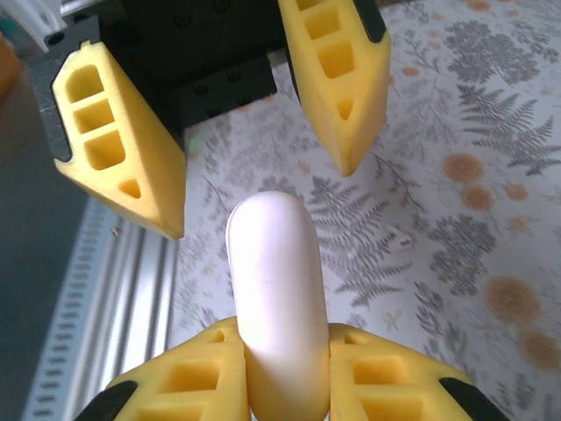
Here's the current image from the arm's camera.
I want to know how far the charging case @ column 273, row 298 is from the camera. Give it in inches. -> Close to 2.9 inches.
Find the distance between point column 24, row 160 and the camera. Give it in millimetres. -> The depth is 510 millimetres.
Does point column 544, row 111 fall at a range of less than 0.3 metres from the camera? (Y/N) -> N
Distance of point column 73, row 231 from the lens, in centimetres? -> 41.7 centimetres.
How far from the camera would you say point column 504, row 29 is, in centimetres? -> Estimated at 48.6 centimetres.
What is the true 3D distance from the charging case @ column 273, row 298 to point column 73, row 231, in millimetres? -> It comes to 429 millimetres.
